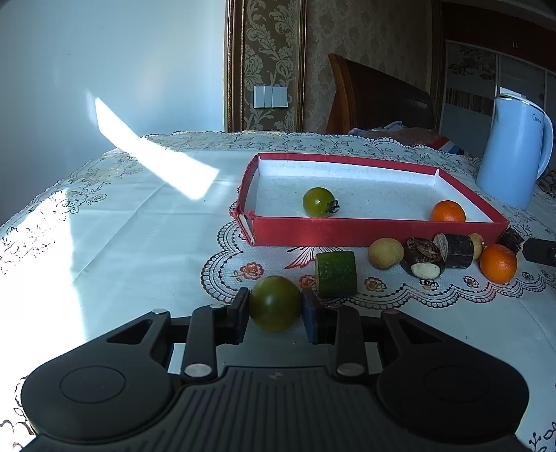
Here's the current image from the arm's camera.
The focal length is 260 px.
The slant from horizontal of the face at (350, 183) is 4 deg.
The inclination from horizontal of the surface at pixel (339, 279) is 71 deg.
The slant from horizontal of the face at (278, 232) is 81 deg.
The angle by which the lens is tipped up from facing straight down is 59 deg.
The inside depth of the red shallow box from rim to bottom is 3.1 cm.
